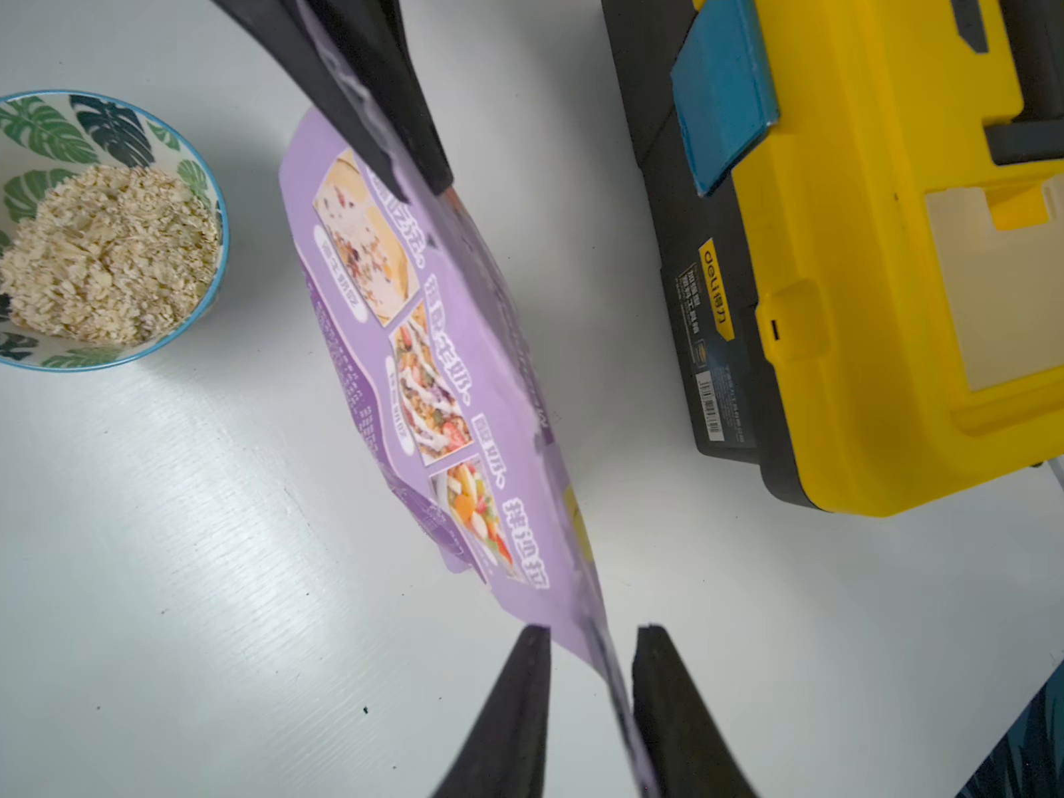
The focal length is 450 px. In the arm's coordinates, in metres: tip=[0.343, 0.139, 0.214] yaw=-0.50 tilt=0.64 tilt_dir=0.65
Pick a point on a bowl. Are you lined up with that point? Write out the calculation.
Bowl: pixel (77, 128)
Spot straight below the gripper: (503, 513)
Gap right in the image: about -0.212 m
Gap up in the image: about 0.182 m
Image right, in the arm's axes = (cos(yaw), sin(yaw)) = (cos(-0.50), sin(-0.50)) = (0.878, -0.479)
Image up, in the arm's axes = (-sin(yaw), cos(yaw)) = (0.479, 0.878)
Move = gap right * image right + gap up * image up = -0.212 * (0.878, -0.479) + 0.182 * (0.479, 0.878) = (-0.099, 0.261) m
New position = tip + move = (0.343, 0.139) + (-0.099, 0.261) = (0.244, 0.400) m
Distance to move = sqrt((-0.099)^2 + 0.261^2) = 0.279 m
Lined up (within 0.02 m)? 0.279 >= 0.02, so no
